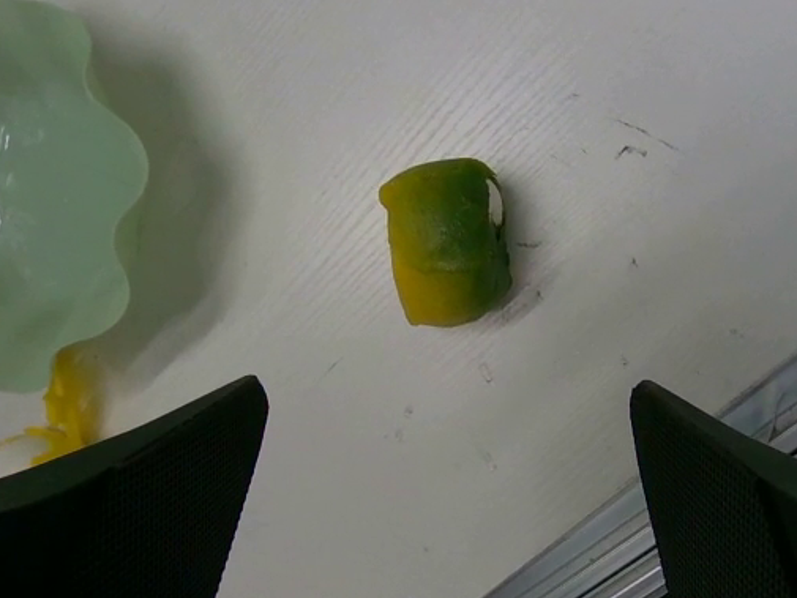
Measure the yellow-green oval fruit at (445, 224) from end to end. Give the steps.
True size ~ 7.3 cm
Opposite edges: (435, 163), (462, 322)
Size in the image = sqrt((462 - 435)**2 + (322 - 163)**2) = 161 px
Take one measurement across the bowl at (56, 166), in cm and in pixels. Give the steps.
True size ~ 17.7 cm
Opposite edges: (57, 8), (57, 351)
Size in the image = 351 - 8 = 343 px
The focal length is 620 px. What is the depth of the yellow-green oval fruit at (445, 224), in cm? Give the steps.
Distance = focal length * true size / size in the image = 620 * 7.3 / 161 = 28.1 cm
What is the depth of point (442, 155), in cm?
32.7
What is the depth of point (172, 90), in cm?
36.4
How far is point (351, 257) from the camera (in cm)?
34.7
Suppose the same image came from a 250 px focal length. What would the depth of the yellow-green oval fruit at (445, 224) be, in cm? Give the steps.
Distance = focal length * true size / size in the image = 250 * 7.3 / 161 = 11.3 cm
